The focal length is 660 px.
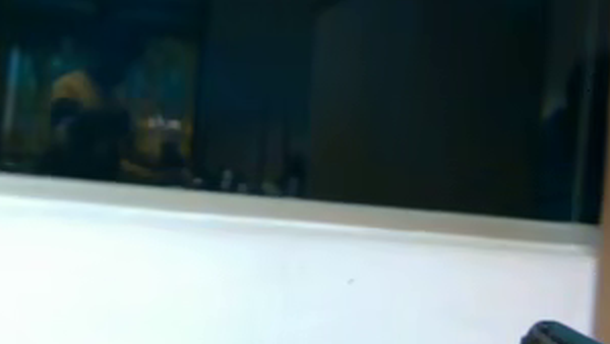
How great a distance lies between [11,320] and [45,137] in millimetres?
177

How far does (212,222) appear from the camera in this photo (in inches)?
24.98

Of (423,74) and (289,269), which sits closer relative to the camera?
(289,269)

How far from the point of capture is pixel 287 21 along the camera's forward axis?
691 millimetres

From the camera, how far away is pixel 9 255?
0.573 meters

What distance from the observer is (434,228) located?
0.714 m

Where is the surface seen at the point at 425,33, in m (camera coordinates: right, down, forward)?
(0.125, -0.149, 0.738)

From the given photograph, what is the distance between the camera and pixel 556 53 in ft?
2.555

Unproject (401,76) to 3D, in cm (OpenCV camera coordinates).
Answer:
(9.8, -10.3, 73.1)

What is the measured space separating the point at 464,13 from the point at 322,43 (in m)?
0.163

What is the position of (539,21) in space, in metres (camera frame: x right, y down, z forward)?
(0.250, -0.166, 0.773)

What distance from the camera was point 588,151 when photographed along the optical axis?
78.2 centimetres

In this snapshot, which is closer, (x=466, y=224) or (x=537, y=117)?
(x=466, y=224)

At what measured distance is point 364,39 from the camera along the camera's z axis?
71.8 centimetres

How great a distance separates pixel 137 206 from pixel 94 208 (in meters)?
0.040

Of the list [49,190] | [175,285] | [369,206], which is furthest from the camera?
[369,206]

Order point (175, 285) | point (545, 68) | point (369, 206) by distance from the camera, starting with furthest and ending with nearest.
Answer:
point (545, 68)
point (369, 206)
point (175, 285)

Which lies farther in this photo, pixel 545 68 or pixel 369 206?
pixel 545 68

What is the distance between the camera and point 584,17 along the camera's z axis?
78.5cm

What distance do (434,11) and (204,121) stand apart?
0.277 m

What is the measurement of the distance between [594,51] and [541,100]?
74 millimetres

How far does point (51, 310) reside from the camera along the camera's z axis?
0.588m

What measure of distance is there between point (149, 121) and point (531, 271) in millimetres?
427
